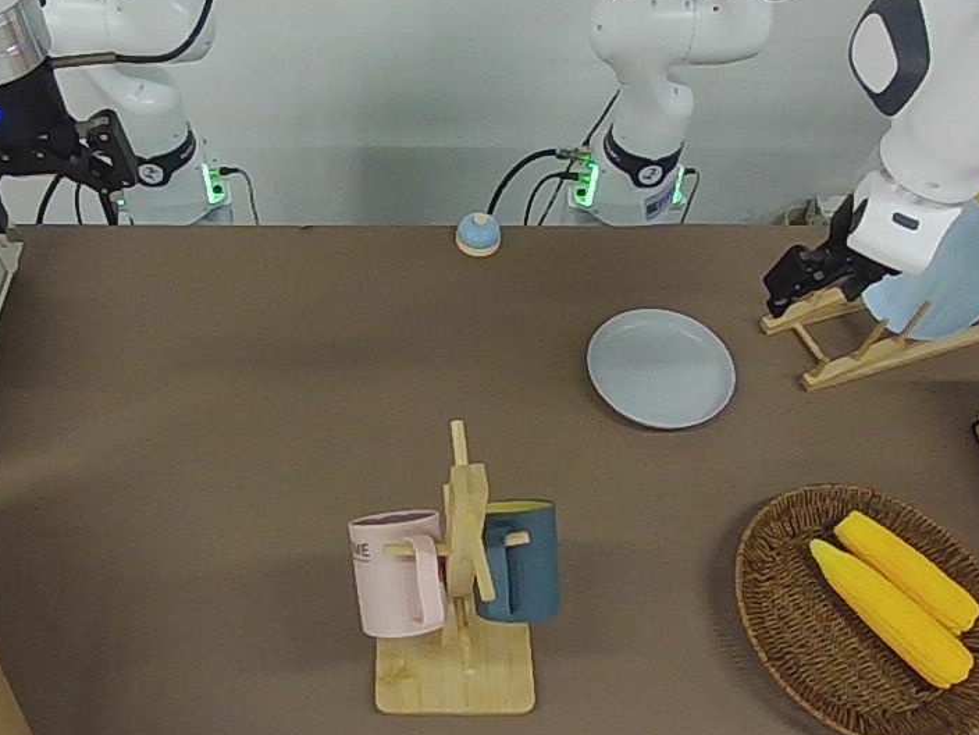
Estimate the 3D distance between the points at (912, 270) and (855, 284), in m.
0.19
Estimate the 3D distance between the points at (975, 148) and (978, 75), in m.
0.06
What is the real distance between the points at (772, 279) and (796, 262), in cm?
3.9
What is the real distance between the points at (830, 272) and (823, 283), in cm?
1.2
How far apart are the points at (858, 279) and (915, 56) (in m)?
0.28
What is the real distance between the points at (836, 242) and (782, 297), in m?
0.07
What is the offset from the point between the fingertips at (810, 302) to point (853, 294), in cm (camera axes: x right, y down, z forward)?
4.4, -0.9, -0.4
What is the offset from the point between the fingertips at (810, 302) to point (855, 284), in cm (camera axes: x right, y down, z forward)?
4.2, -1.8, -1.3
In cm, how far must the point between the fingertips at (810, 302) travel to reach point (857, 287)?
4.9
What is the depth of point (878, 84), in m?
0.70
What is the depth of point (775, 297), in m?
0.85
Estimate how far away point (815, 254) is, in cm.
81.9
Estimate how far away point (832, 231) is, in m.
0.81
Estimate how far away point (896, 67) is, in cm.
68.1
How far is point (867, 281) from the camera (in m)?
0.89
